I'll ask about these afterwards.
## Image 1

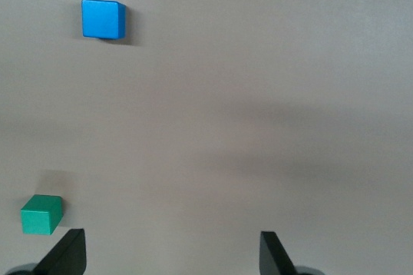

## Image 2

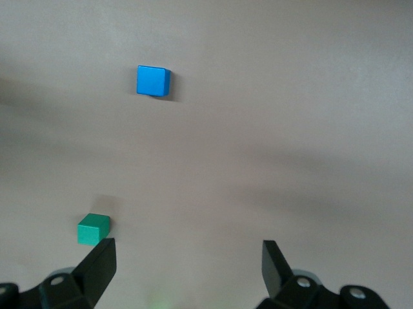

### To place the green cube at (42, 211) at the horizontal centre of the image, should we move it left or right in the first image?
right

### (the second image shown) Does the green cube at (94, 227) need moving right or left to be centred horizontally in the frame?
right

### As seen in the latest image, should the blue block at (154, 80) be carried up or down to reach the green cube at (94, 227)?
down

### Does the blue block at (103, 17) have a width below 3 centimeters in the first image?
No

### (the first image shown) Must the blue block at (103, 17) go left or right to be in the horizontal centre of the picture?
right

